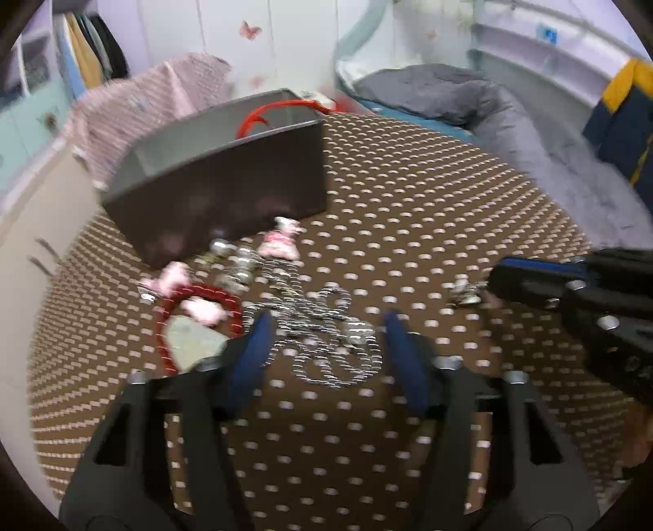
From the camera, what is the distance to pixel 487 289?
4.44 inches

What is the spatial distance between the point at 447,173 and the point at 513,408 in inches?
8.06

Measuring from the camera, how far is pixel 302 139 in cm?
13.0

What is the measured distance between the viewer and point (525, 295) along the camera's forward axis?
86mm

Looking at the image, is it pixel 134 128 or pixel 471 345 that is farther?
pixel 134 128

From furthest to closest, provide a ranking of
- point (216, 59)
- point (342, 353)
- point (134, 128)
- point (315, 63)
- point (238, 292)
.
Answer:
point (315, 63) > point (216, 59) > point (134, 128) > point (238, 292) > point (342, 353)

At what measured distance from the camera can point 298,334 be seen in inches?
4.81

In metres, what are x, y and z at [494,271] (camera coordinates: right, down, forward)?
(0.083, 0.009, 0.107)

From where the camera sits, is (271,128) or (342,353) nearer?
(342,353)

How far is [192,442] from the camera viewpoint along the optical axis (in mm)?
43

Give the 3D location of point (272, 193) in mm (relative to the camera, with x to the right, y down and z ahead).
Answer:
(-34, -37, 150)

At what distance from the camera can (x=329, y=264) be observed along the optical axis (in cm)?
14.9

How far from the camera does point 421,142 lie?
0.245 m

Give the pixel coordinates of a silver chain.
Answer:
(321, 338)

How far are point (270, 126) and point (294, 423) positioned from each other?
216 millimetres

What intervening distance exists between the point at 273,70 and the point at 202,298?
5.146ft

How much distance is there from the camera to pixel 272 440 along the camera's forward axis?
89mm

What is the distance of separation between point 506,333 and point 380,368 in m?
0.077
